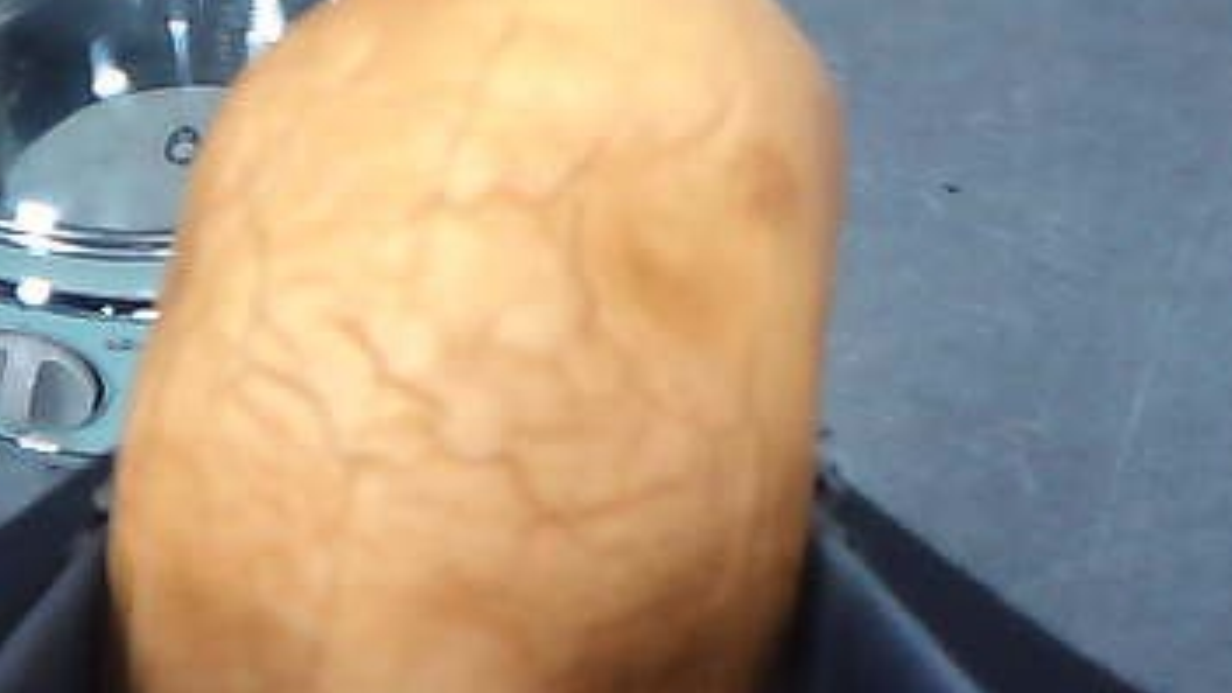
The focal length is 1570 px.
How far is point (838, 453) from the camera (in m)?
0.560
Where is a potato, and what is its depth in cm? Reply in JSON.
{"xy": [463, 509], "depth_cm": 9.3}
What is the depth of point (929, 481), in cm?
55.5
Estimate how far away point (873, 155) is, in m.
0.656
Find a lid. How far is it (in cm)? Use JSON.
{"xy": [19, 61], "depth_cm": 59.7}
